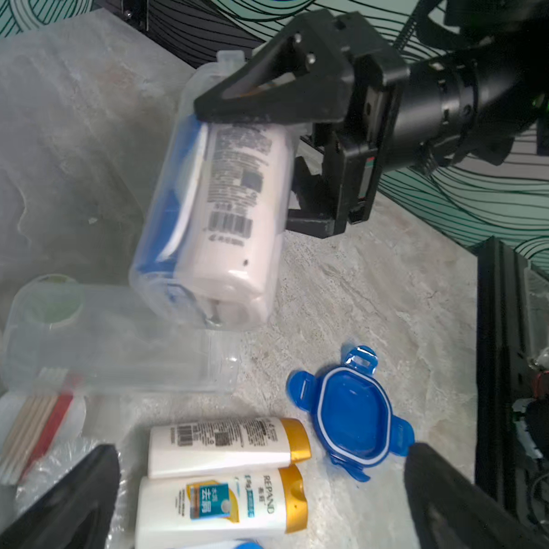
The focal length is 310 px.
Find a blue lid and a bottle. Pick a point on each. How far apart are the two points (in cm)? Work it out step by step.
Blue lid: pixel (359, 429), depth ≈ 28.8 cm
Bottle: pixel (234, 444), depth ≈ 22.7 cm
Gap in the image plane ≈ 11.3 cm
Depth gap = 28.8 - 22.7 = 6.1 cm
Straight-line distance = √(gap in the image plane² + depth gap²) = √(11.3² + 6.1²) = 12.8 cm
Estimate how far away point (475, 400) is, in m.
0.354
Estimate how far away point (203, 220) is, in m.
0.146
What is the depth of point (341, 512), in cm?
25.5
